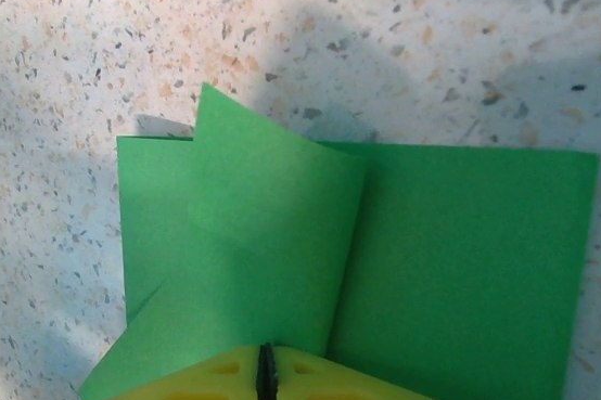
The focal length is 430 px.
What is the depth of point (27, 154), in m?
0.138
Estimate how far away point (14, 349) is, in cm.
16.3
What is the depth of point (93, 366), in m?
0.134
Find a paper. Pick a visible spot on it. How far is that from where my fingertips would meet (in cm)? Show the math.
Where the fingertips would meet: at (266, 366), depth ~ 9.3 cm
Paper: at (464, 256), depth ~ 6.8 cm
Forward = object depth - fingertip depth = 6.8 - 9.3 = -2.5 cm
Right of the fingertips ~ 3.2 cm
Down from the fingertips ~ -2.7 cm
Total distance = sqrt(forward**2 + right**2 + down**2) = sqrt((-2.5)**2 + 3.2**2 + (-2.7)**2) = 4.9 cm
